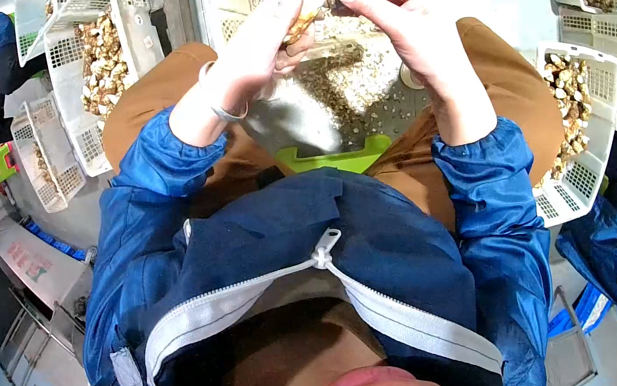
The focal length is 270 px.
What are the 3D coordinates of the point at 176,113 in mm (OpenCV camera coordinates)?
(-136, -78, 241)

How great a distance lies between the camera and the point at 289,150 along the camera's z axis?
0.841m

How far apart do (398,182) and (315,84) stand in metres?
0.461

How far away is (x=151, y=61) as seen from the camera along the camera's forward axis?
1.575 ft

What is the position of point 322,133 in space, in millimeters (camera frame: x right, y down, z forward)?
(42, -182, 814)

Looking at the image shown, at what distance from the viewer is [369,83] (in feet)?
2.299

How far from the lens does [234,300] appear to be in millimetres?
98

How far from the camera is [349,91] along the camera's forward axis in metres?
0.724

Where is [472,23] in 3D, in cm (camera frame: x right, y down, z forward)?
(32.6, -33.3, 38.2)

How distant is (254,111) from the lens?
2.654ft

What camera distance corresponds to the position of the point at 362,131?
2.594ft

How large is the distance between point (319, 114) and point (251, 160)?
1.284 ft

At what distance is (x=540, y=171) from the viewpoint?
9.60 inches

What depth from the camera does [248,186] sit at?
14.97 inches

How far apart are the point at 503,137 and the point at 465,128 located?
0.041 m
